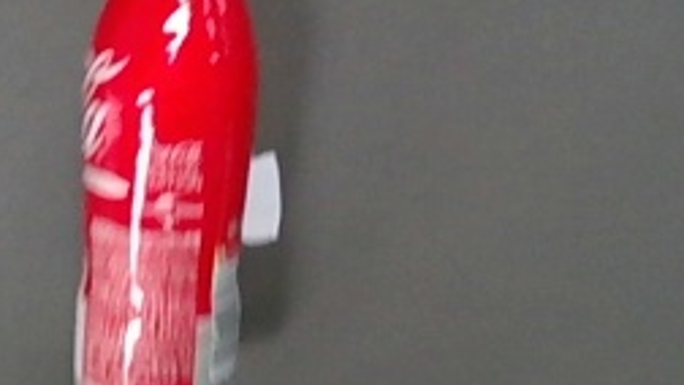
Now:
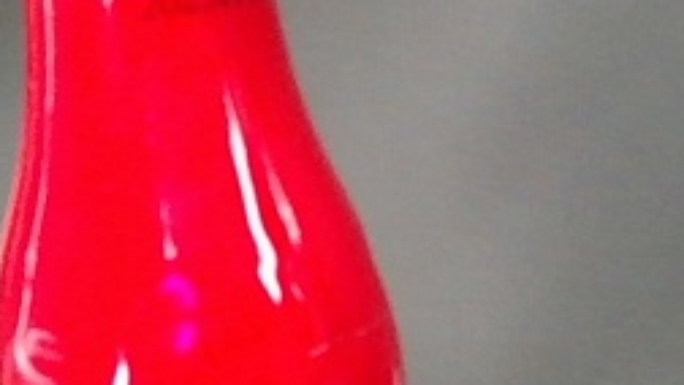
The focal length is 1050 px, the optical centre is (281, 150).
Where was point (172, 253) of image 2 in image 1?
moved
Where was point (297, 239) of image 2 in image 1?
moved
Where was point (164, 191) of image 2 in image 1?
moved
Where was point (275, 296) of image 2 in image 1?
moved
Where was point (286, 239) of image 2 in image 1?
moved
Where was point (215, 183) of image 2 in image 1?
moved
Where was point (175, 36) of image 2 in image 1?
moved
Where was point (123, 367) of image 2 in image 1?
moved
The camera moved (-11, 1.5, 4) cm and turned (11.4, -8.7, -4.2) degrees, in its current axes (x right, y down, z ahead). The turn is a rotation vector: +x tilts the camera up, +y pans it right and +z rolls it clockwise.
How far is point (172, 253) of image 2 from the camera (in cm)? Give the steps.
In image 1: it moved, so can't triangulate
Estimated depth ≈ 10.7 cm
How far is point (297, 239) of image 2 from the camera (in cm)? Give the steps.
In image 1: it moved, so can't triangulate
Estimated depth ≈ 11.0 cm
